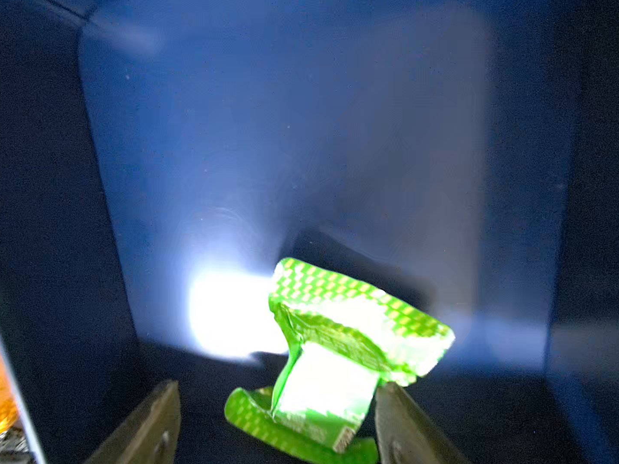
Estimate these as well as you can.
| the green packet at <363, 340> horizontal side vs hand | right |
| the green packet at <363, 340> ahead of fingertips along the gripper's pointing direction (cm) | 2.7 |
